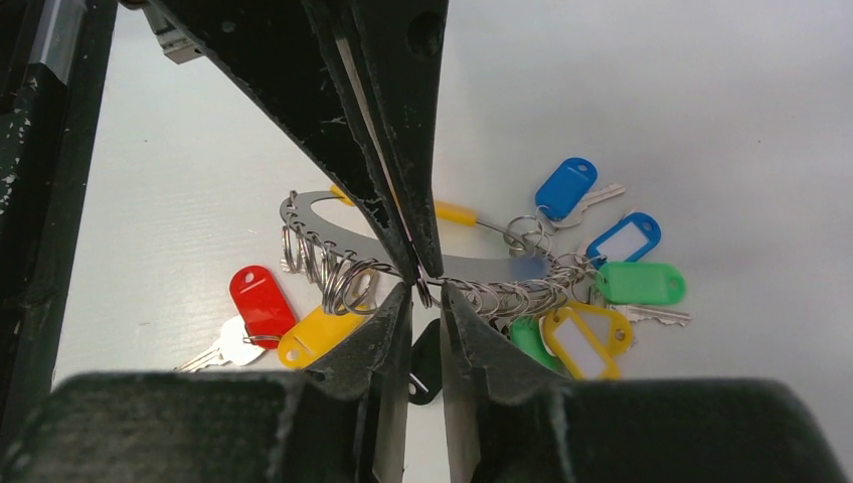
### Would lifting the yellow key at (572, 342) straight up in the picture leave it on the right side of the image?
yes

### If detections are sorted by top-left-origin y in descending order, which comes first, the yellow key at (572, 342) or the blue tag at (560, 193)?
the yellow key

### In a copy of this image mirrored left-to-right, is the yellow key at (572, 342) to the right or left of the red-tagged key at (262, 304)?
left

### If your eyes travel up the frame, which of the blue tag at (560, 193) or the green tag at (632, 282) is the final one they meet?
the blue tag

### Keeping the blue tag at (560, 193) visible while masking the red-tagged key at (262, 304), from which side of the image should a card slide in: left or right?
left

